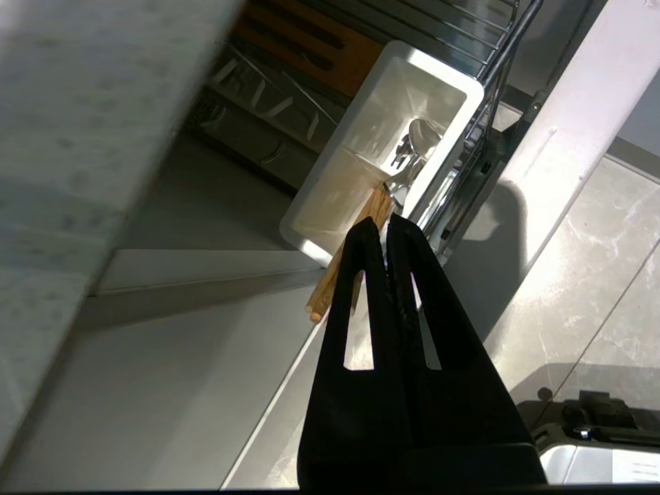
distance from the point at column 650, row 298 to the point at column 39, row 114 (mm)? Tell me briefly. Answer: Around 922 mm.
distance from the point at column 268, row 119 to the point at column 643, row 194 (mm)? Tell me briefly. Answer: Around 710 mm.
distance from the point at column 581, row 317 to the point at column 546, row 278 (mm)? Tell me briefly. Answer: Around 92 mm.
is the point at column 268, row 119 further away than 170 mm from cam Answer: Yes.
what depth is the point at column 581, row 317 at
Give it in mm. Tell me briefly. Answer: Approximately 795 mm.
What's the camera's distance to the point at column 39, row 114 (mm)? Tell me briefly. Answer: Its depth is about 86 mm.
